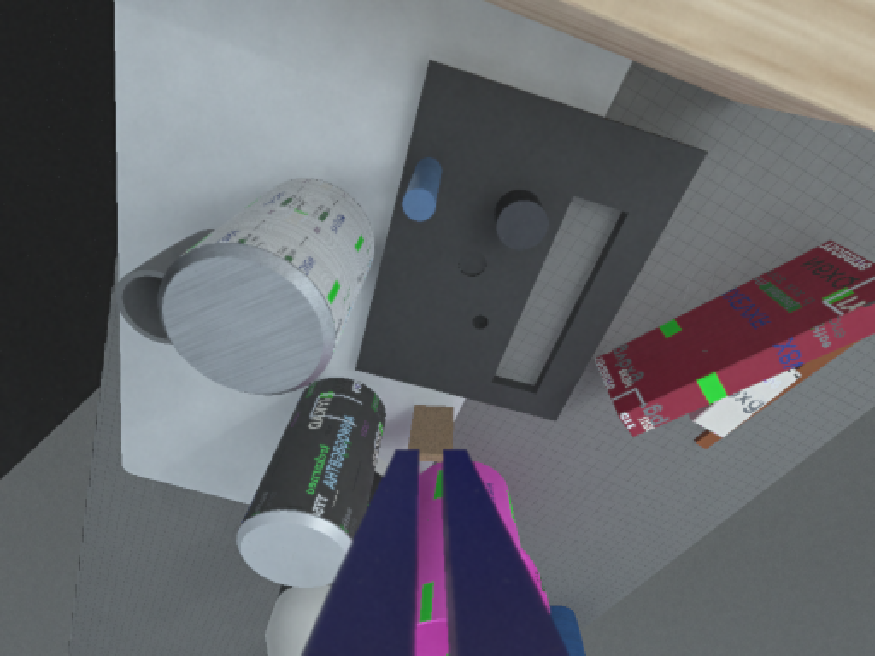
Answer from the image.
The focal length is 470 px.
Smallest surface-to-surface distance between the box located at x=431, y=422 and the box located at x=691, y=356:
107mm
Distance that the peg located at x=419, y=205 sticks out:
64mm
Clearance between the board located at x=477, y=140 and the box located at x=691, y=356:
7mm
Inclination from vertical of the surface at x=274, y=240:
0 deg
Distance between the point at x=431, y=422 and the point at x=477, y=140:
191mm
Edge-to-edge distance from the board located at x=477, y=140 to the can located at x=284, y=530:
12mm
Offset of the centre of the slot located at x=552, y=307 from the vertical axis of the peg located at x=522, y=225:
65mm
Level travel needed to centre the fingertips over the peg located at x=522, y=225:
42mm
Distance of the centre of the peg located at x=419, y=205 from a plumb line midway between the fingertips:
41mm
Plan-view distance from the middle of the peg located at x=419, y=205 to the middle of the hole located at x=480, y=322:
100mm
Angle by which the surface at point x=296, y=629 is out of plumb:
28 deg
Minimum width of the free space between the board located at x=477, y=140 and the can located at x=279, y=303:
5mm
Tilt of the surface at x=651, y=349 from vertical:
0 deg
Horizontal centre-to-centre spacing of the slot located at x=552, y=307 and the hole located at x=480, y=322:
46mm
